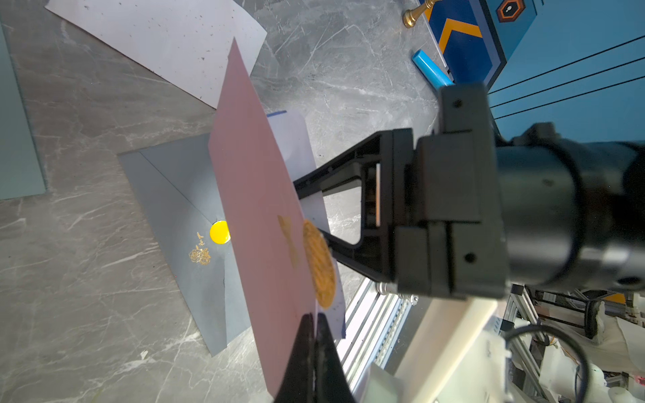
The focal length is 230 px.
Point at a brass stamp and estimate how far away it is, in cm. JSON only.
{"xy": [415, 14], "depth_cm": 43.4}
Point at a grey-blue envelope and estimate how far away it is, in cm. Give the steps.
Position in the image: (175, 188)
Edges: (163, 144), (216, 354)
Span in pixels = √((216 - 163)² + (354 - 144)²) = 217 px
True span ≈ 22.5 cm
Distance from the camera = focal length × true span / span in pixels = 230 × 22.5 / 217 = 23.8 cm
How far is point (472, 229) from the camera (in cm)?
6.5
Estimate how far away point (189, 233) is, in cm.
24.6
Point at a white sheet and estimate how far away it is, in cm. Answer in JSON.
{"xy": [157, 37], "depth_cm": 23.8}
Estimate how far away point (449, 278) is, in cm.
6.7
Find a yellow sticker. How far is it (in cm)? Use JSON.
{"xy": [217, 232], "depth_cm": 26.1}
